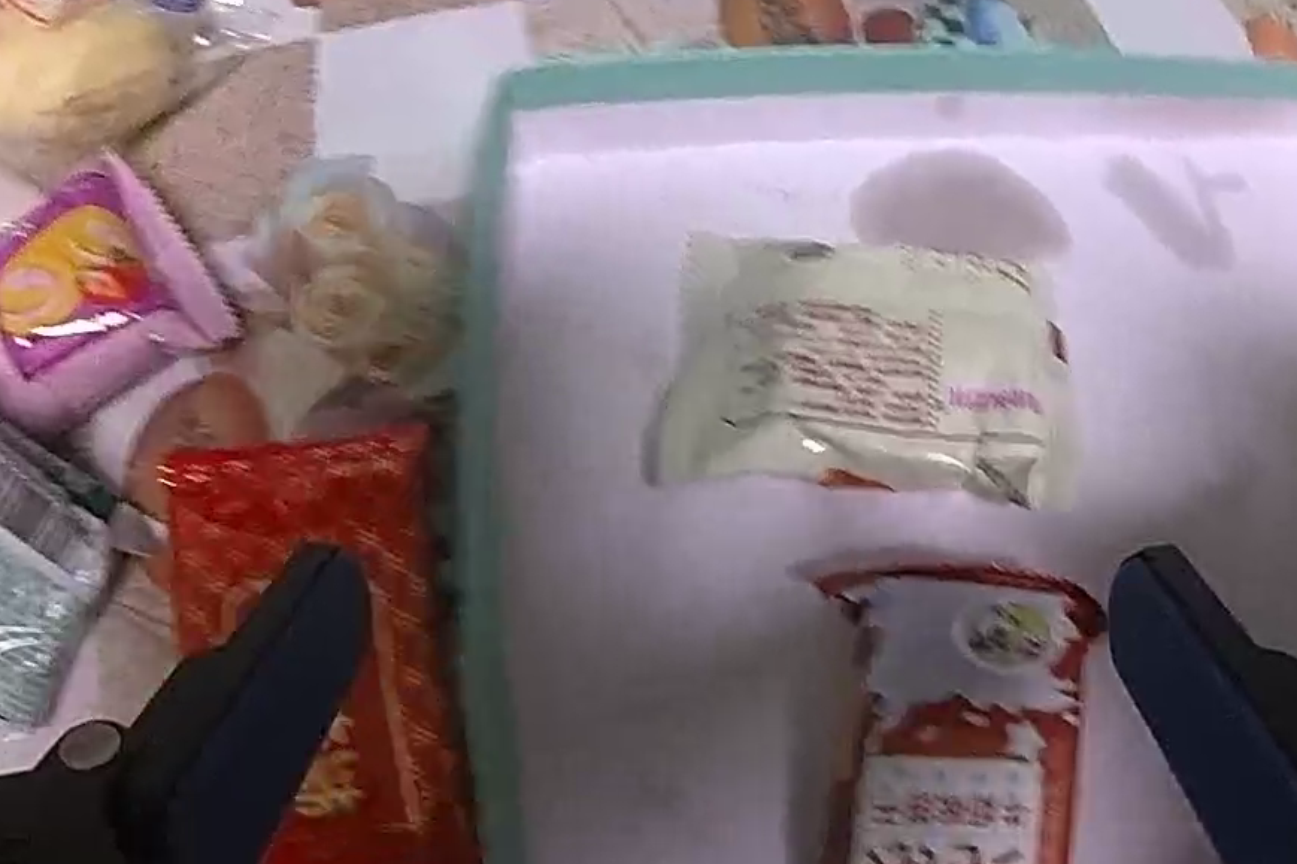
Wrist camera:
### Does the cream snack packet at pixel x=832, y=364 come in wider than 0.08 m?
no

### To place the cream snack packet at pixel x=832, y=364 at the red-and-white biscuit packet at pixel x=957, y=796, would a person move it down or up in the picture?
down

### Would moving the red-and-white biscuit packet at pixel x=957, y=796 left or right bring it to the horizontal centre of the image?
left

